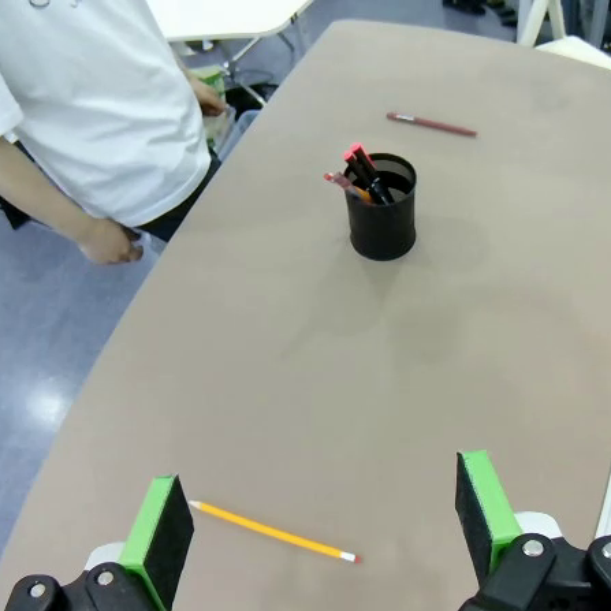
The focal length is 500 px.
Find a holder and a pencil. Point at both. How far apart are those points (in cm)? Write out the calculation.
Holder: at (383, 211), depth: about 51.2 cm
Pencil: at (272, 532), depth: about 46.0 cm
Gap across the image: about 34.5 cm
Depth gap = 51.2 - 46.0 = 5.2 cm
Straight-line distance = sqrt(gap across the image^2 + depth gap^2) = sqrt(34.5^2 + 5.2^2) = 34.9 cm
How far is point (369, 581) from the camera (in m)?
0.430
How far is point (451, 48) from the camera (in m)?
0.787
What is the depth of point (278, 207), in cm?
65.8
